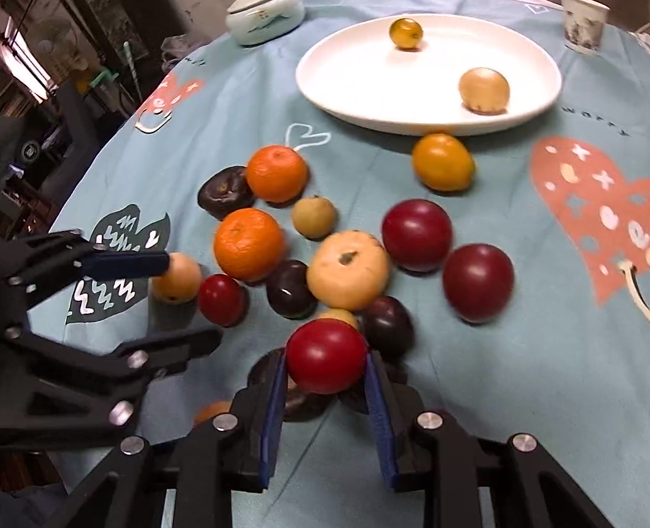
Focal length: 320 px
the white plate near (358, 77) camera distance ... 288mm.
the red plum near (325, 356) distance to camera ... 110mm.
